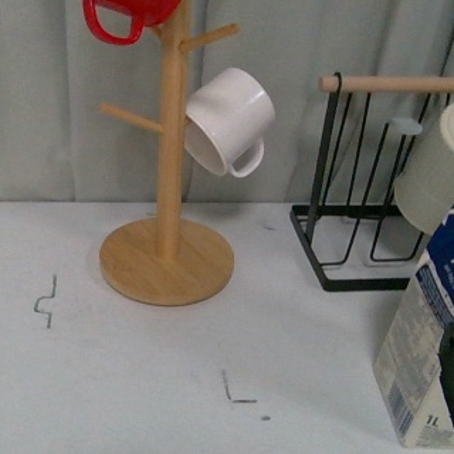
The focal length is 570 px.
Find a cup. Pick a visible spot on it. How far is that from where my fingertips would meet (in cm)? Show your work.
Where the fingertips would meet: pixel (196, 325), depth ≈ 10.2 cm
Cup: pixel (229, 112), depth ≈ 46.4 cm
Ahead = object depth − fingertip depth = 46.4 − 10.2 = 36.2 cm
Right of the fingertips ≈ 5.9 cm
Down from the fingertips ≈ -9.8 cm
Total distance = √(ahead² + right² + down²) = √(36.2² + 5.9² + (-9.8)²) = 38.0 cm
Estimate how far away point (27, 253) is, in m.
0.552
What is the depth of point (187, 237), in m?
0.556
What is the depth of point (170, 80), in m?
0.434
